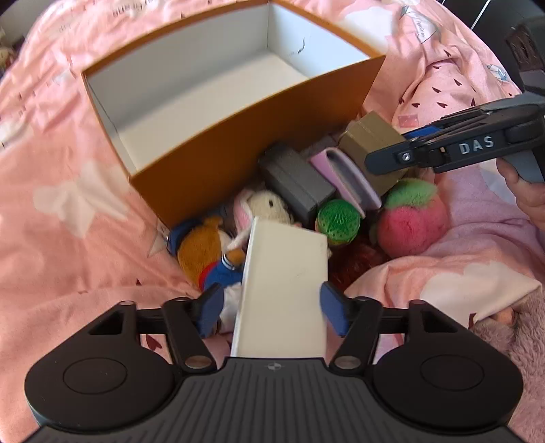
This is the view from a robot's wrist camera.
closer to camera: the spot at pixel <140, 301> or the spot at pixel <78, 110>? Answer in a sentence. The spot at pixel <140, 301> is closer.
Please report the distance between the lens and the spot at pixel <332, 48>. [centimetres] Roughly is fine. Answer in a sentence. The spot at pixel <332, 48> sits about 27 cm away.
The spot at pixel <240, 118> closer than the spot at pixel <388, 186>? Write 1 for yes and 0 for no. 1
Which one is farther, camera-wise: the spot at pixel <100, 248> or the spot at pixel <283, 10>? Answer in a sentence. The spot at pixel <283, 10> is the more distant one.
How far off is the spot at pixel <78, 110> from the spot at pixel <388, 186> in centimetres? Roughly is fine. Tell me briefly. About 46 cm, straight-line.
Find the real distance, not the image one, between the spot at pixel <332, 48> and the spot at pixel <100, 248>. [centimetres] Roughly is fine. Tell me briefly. Roughly 37 cm.
